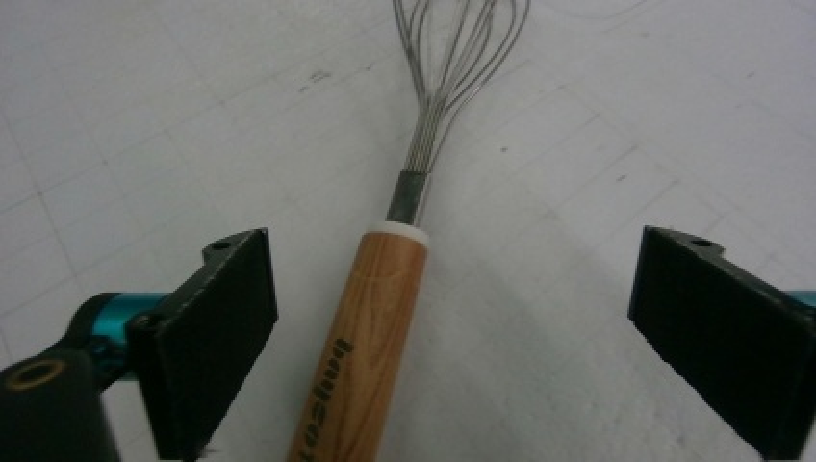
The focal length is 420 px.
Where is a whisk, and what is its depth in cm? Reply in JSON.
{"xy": [472, 27], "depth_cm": 19.0}
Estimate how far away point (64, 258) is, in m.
0.138
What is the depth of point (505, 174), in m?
0.154
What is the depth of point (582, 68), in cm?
17.9
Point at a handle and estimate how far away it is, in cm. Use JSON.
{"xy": [337, 434], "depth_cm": 9.4}
